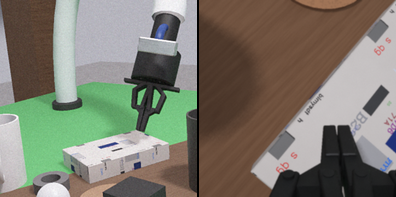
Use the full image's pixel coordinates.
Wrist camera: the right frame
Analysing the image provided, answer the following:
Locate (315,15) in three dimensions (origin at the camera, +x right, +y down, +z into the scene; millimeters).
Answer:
(14, -67, 205)

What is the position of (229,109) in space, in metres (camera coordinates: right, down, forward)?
(-0.049, 0.008, 0.188)

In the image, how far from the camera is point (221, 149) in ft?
0.604

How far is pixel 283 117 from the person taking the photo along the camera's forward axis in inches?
7.57

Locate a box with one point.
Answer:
(389, 103)

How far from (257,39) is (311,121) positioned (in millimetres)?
79

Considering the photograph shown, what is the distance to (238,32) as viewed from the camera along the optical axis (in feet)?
0.641

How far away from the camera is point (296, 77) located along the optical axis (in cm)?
19.7

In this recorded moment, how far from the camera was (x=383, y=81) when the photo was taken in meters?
0.173

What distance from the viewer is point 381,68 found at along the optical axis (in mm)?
174

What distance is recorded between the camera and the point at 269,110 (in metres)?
0.192

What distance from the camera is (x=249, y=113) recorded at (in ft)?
0.622

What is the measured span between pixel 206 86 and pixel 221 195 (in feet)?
0.255

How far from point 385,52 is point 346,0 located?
0.199ft
